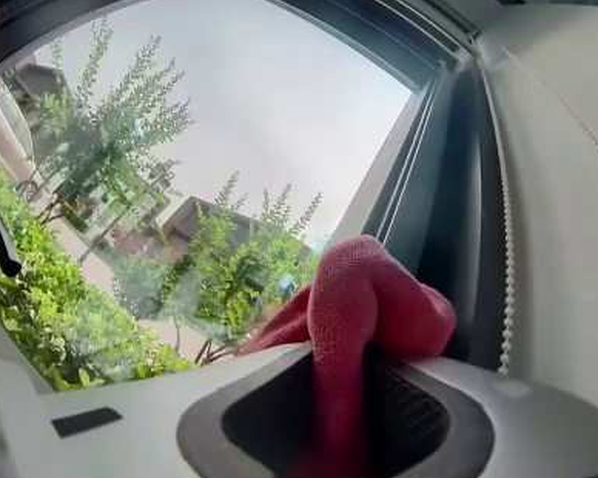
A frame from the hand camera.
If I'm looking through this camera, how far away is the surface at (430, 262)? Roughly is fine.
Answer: 14 cm
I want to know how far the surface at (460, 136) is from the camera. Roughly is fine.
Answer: 21 cm
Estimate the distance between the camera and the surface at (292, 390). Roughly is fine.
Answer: 8 cm
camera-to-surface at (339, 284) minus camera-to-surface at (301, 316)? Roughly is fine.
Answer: -2 cm
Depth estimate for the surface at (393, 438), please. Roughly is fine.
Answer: 7 cm
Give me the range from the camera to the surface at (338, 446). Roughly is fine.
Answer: 8 cm
